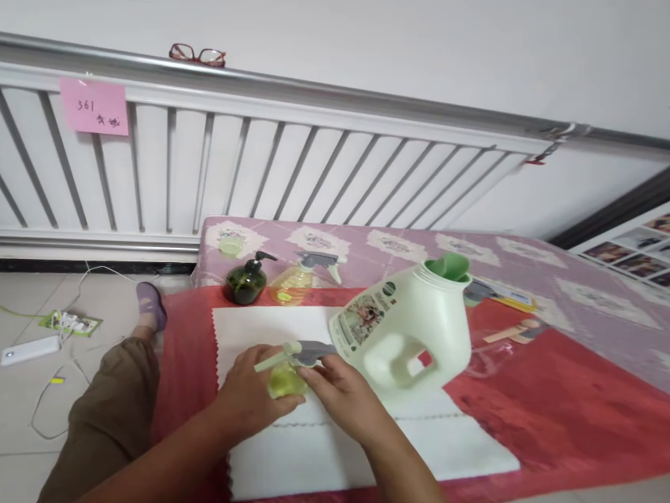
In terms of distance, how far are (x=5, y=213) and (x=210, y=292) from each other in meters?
0.80

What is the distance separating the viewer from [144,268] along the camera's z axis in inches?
36.98

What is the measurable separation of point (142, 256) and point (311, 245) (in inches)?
28.41

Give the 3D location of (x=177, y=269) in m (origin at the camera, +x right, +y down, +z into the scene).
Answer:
(-1.633, 0.291, 2.342)

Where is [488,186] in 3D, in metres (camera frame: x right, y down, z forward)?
(0.549, -0.345, 1.288)

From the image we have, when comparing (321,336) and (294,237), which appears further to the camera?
(294,237)

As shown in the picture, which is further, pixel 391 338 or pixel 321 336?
pixel 321 336

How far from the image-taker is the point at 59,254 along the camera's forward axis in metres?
0.66

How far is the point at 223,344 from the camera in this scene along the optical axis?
1.318ft

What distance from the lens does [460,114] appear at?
2.863 ft

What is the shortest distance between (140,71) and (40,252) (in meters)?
0.92

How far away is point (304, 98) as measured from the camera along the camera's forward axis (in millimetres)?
629

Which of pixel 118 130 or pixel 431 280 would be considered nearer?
pixel 431 280

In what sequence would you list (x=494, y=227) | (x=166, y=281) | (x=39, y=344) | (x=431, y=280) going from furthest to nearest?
(x=494, y=227) > (x=166, y=281) > (x=39, y=344) > (x=431, y=280)

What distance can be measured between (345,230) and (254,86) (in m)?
0.67

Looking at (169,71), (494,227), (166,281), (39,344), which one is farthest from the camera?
(494,227)

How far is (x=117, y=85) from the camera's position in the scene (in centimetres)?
39.1

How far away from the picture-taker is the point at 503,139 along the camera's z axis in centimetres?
100.3

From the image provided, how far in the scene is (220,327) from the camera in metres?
0.43

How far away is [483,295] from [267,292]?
382mm

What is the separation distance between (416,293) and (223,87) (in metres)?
0.69

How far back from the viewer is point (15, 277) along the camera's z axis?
646 mm

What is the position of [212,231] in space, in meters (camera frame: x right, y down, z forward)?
(-0.362, -0.079, 0.705)
